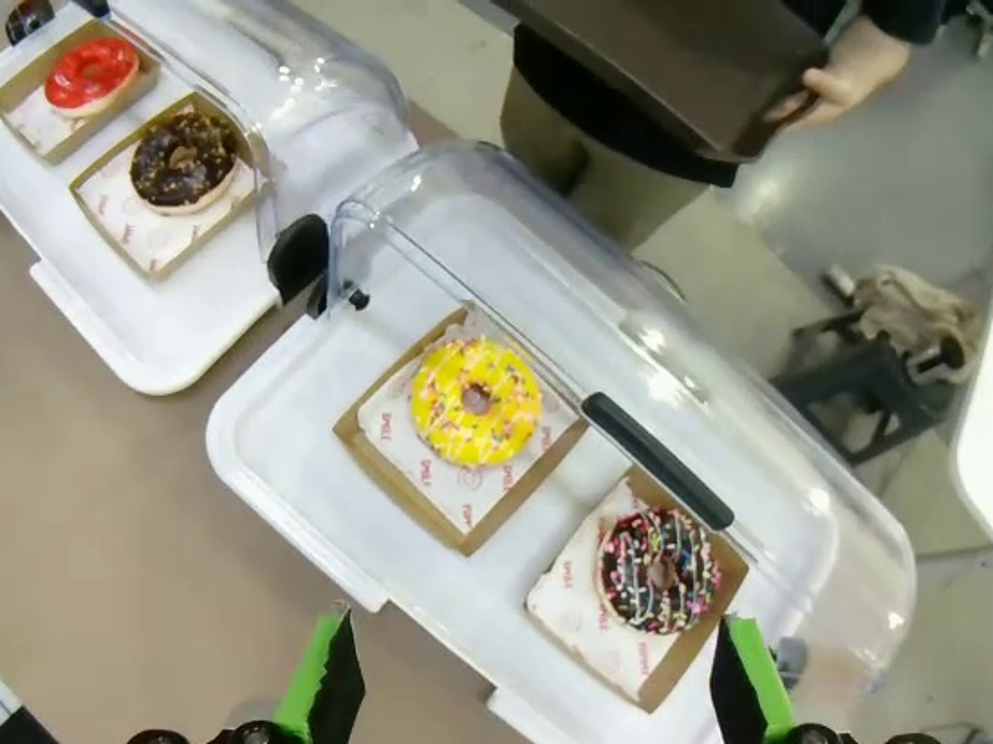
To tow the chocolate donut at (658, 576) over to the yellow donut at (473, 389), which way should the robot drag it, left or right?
Left.
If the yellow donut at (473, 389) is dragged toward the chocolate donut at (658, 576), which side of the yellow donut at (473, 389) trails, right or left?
Left.
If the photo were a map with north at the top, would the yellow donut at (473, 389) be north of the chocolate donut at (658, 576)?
Yes.
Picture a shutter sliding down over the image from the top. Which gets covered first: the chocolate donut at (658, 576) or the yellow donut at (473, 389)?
The yellow donut.
